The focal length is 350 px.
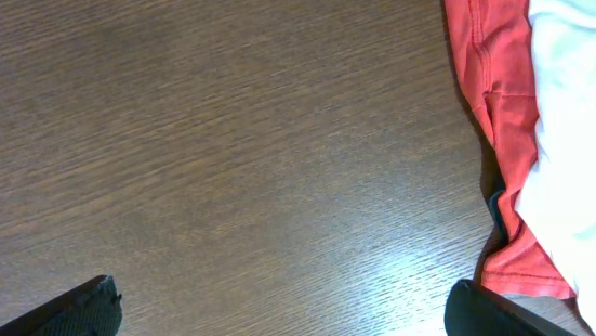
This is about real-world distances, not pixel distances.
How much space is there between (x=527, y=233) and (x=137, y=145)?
265 mm

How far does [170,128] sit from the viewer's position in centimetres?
21.0

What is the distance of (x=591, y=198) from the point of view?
240 mm

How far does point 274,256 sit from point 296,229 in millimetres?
23

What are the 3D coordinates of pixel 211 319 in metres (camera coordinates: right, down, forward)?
(-0.057, 0.099, 0.227)

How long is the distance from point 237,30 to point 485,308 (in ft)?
0.624

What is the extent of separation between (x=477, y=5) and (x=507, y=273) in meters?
0.183

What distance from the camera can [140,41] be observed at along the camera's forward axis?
0.662 ft

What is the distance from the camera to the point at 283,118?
22.1 cm

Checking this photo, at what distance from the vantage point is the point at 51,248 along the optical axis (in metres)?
0.206

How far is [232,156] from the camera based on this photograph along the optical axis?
21.8 centimetres

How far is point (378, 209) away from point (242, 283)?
0.102 m

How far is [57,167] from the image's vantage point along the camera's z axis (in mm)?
202

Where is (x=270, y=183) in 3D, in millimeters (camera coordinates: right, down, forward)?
(-17, 10, 224)

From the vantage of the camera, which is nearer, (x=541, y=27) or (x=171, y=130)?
(x=171, y=130)

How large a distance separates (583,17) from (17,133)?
1.161ft

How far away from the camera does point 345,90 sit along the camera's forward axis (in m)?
0.225

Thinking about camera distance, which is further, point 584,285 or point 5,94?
point 584,285

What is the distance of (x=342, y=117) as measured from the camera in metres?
0.227

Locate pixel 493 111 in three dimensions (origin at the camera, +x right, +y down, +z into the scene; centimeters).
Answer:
(12.9, -3.8, 23.7)

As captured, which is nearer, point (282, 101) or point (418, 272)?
point (282, 101)
